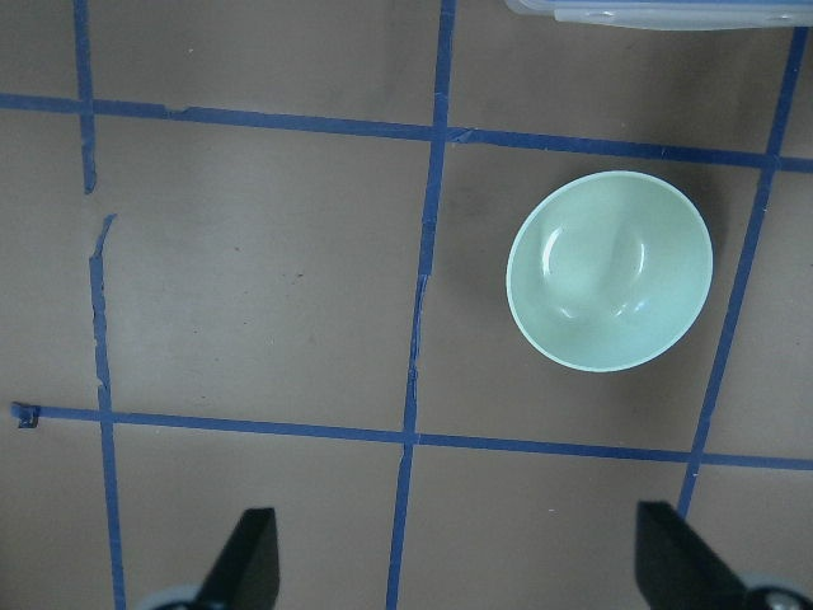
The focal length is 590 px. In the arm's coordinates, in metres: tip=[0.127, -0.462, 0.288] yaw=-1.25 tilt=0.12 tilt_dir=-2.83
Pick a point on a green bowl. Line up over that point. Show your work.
Green bowl: pixel (607, 278)
Spot straight below the gripper: (425, 293)
Offset right in the image ~ 0.136 m
Offset up in the image ~ 0.009 m
Image right, in the arm's axes = (cos(yaw), sin(yaw)) = (cos(-1.25), sin(-1.25)) = (0.315, -0.949)
Image up, in the arm's axes = (-sin(yaw), cos(yaw)) = (0.949, 0.315)
Move = offset right * image right + offset up * image up = 0.136 * (0.315, -0.949) + 0.009 * (0.949, 0.315) = (0.051, -0.126) m
Goal = tip + move = (0.127, -0.462) + (0.051, -0.126) = (0.178, -0.588) m
Distance to move = sqrt(0.051**2 + (-0.126)**2) = 0.136 m
Already lined up (within 0.02 m)? 0.136 >= 0.02, so no
